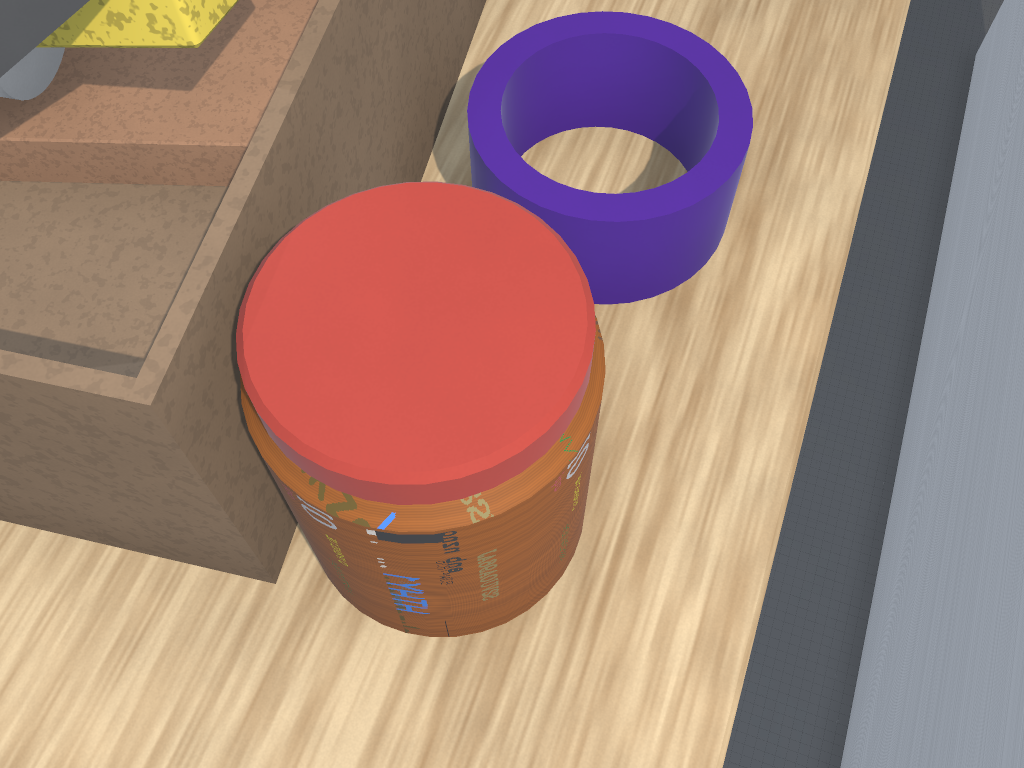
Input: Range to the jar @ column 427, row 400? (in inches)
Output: approx. 8.3 inches
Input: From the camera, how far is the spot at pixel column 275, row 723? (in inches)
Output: approx. 11.4 inches
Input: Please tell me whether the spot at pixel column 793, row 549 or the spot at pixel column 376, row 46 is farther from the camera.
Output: the spot at pixel column 793, row 549
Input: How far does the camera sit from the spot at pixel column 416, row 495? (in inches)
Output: approx. 8.2 inches
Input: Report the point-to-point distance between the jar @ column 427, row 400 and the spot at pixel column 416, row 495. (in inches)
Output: approx. 0.8 inches
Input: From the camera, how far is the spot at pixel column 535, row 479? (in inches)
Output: approx. 8.7 inches
